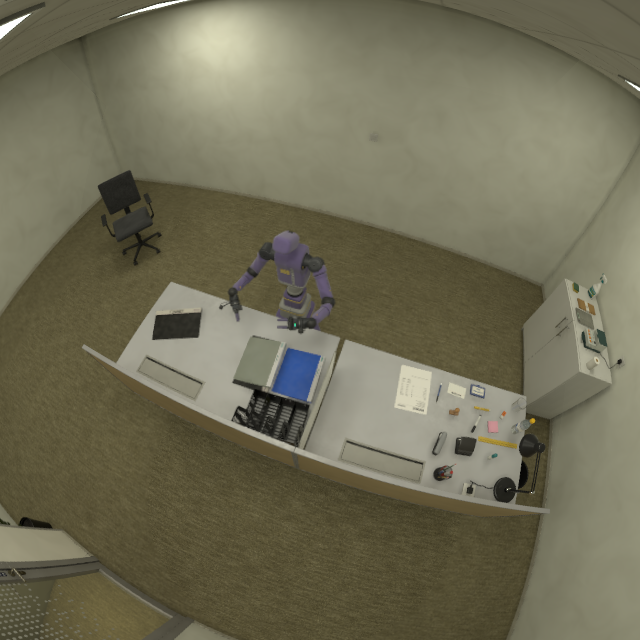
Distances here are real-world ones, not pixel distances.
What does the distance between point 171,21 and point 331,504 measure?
16.448 feet

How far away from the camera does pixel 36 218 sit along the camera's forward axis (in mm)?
3039

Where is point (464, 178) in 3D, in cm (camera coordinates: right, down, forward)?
(150.7, -147.5, 283.6)

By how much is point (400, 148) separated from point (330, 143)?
760mm

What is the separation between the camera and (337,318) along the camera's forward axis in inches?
119.86

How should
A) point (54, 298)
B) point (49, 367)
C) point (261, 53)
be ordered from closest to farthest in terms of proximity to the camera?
point (261, 53) → point (49, 367) → point (54, 298)

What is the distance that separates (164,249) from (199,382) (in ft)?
7.51

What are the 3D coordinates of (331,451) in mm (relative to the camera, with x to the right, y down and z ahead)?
(64, 734, 1662)

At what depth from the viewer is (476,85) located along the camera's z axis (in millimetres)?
2016

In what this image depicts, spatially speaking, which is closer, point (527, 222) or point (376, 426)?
point (376, 426)

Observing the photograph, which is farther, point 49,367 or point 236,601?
point 49,367

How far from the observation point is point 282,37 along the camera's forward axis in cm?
216.7

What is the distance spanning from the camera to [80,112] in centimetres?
297.3

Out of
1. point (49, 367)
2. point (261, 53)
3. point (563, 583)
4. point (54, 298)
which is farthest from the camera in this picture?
point (54, 298)

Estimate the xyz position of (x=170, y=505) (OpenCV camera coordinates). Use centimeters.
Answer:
(-118.5, 147.0, 201.4)

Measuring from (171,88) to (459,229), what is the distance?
12.949ft

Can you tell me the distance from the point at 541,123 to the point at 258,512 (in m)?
4.11

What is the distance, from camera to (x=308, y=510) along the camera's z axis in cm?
209.3

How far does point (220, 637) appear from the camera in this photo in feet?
4.57

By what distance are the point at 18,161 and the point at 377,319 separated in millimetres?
4975

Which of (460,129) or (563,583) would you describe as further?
(460,129)

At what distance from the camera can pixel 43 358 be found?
2.58m

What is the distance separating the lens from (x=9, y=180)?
2369 millimetres
